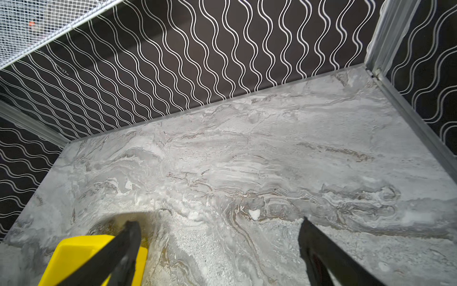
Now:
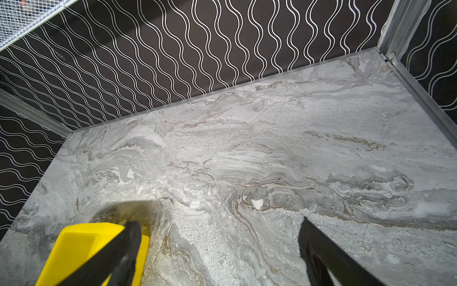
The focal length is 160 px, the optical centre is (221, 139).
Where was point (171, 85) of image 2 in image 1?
[169, 97]
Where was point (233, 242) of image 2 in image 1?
[231, 252]
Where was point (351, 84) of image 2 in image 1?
[341, 98]
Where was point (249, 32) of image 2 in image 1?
[244, 49]
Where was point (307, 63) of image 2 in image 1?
[300, 77]
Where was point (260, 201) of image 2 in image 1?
[257, 211]
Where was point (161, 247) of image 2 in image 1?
[159, 259]
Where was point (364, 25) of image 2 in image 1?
[350, 44]
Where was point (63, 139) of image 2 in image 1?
[61, 149]
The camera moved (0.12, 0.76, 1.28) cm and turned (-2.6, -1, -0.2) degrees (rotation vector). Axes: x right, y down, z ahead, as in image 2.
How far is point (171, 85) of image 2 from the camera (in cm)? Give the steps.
Match in image 1: (169, 97)
Lens distortion: small
Without the rotation = (169, 97) rotated by (2.6, 1, 0.2) degrees = (172, 89)
Parallax in y = 89 - 85 = 4 px, too small to triangulate
Depth ≈ 52.9 cm
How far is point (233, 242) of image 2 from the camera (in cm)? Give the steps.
Match in image 1: (231, 252)
Lens distortion: small, but non-square pixels can throw off triangulation
Depth ≈ 27.6 cm
